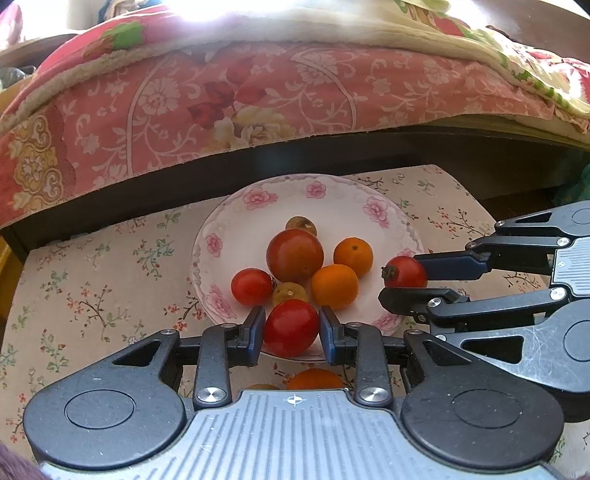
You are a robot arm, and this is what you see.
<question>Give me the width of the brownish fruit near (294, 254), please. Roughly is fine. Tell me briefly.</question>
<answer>Something like 4 centimetres.</answer>
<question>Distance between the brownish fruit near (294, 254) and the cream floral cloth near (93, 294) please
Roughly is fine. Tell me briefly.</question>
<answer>approx 20 centimetres</answer>
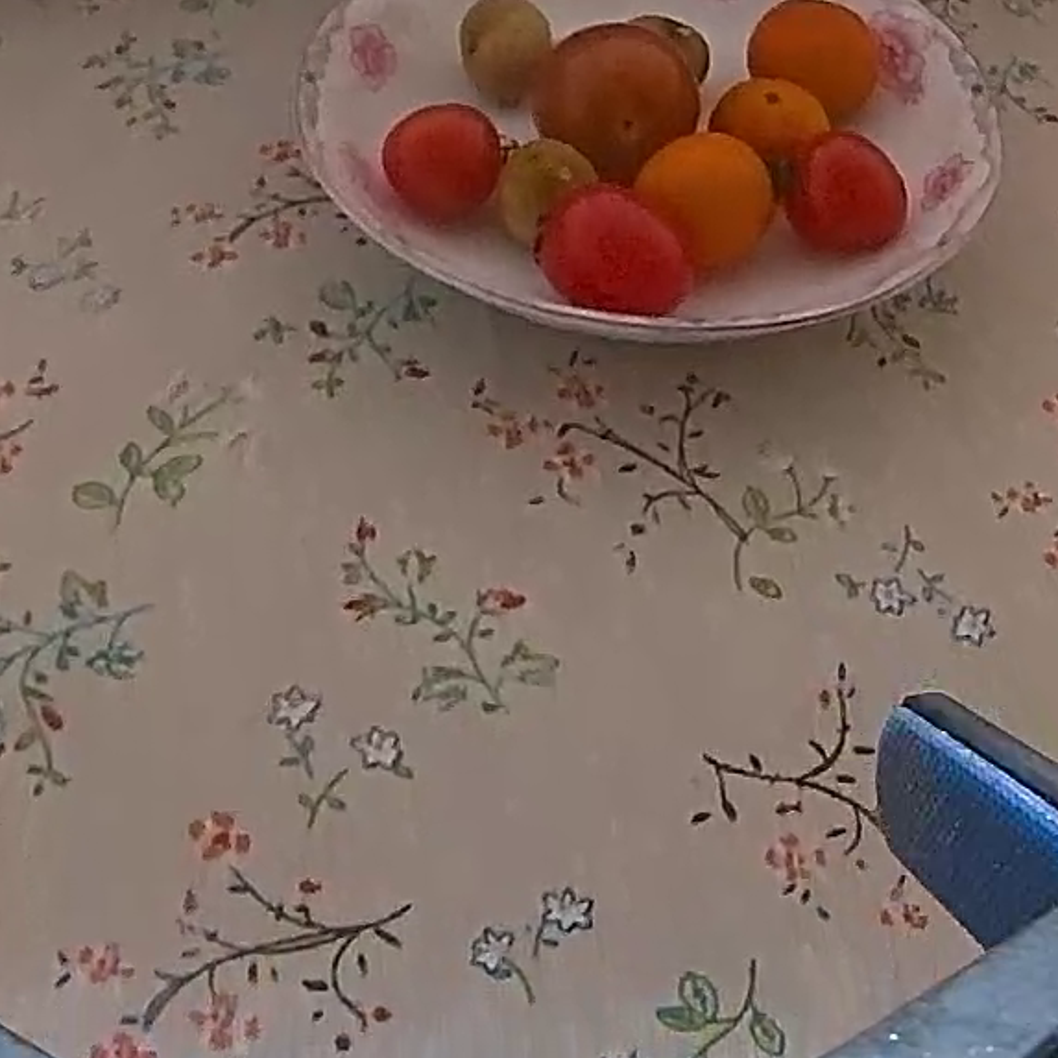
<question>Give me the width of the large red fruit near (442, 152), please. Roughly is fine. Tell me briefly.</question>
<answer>Something like 3 centimetres.</answer>
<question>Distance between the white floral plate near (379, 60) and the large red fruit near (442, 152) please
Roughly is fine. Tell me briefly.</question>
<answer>approx 6 centimetres</answer>
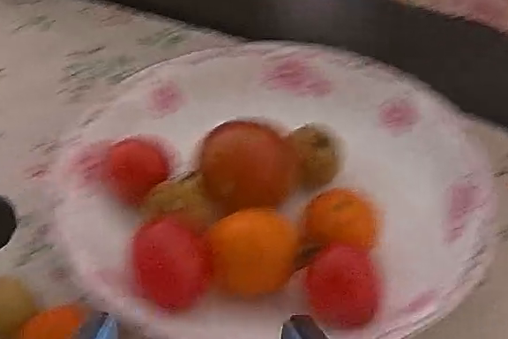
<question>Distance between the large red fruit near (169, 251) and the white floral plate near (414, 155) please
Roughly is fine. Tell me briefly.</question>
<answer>approx 13 centimetres</answer>
